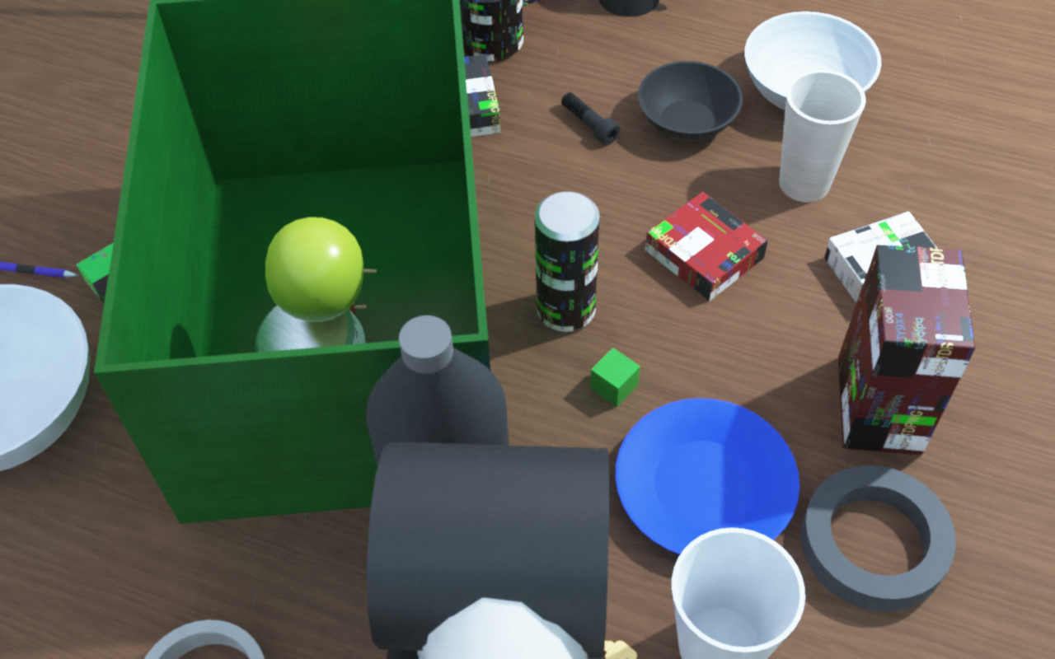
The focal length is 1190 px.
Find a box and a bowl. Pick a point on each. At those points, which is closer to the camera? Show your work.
Box: at (705, 245), depth ≈ 108.5 cm
Bowl: at (690, 100), depth ≈ 122.8 cm
Comparison: 108.5 < 122.8
Closer to the camera: box
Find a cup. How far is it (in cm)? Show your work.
Pixel: (735, 595)
Edge pixels: (672, 593), (804, 593)
Apparent size = 804 - 672 = 132 px
True size ≈ 9.0 cm
Depth = focal length * true size / apparent size = 1190 * 9.0 / 132 = 81.1 cm
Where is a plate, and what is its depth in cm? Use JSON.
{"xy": [705, 473], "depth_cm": 97.4}
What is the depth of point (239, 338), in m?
1.064
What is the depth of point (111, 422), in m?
1.018
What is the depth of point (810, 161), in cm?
109.8
